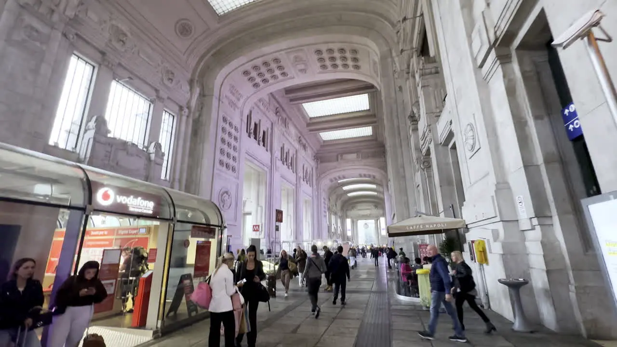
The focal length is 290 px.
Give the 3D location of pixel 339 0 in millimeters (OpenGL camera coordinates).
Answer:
(1551, 8757, -14477)

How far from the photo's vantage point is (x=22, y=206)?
3.60 metres

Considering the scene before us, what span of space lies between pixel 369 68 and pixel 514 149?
14290 millimetres

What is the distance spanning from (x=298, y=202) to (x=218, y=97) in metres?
14.9

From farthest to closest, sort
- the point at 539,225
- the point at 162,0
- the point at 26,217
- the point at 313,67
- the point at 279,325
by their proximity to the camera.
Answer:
the point at 313,67 > the point at 162,0 > the point at 279,325 > the point at 539,225 > the point at 26,217

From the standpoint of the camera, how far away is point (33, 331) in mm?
3303

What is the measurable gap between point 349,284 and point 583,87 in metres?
10.0

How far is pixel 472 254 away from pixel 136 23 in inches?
568

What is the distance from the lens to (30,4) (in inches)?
307

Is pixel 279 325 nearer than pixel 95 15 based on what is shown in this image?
Yes

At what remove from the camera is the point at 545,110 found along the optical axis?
4.88 metres

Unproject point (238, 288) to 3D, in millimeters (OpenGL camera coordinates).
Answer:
(-1139, -1888, -4672)

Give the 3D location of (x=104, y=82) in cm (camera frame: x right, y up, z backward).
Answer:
(-730, 327, -1024)

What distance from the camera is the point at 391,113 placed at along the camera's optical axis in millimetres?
14859

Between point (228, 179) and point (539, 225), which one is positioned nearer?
point (539, 225)

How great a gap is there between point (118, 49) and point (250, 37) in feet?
23.3

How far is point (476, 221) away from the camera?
599 cm

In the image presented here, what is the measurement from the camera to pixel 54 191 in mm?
3926

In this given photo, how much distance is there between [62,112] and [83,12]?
3469 mm

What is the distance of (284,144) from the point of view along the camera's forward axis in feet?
88.0

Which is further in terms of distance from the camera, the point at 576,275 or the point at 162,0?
the point at 162,0

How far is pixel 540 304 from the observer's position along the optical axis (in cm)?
435

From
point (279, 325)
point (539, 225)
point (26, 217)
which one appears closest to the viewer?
point (26, 217)
